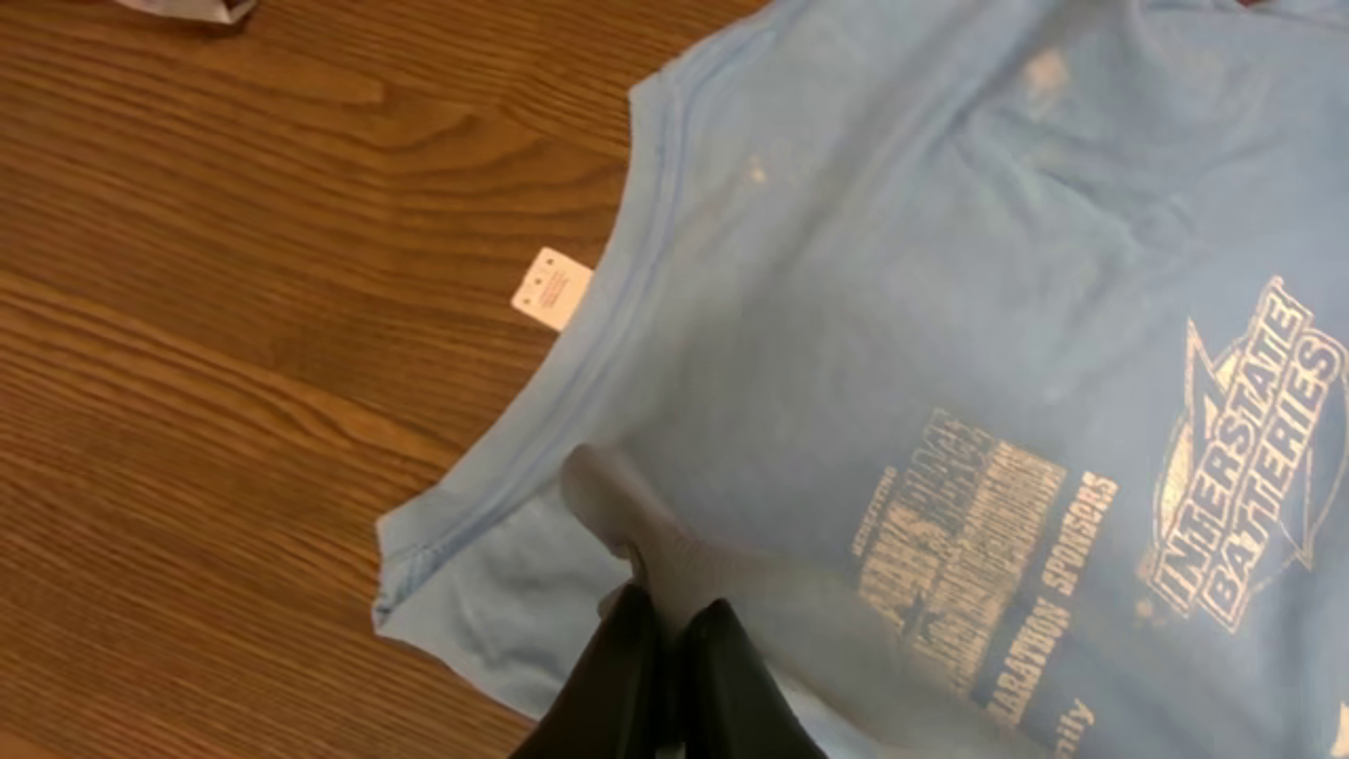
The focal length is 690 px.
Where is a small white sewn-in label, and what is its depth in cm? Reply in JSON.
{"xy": [551, 294], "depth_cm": 26.1}
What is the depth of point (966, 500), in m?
0.245
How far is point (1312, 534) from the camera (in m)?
0.237
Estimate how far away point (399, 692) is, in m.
0.250
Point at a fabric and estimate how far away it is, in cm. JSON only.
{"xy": [949, 357], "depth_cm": 25.0}
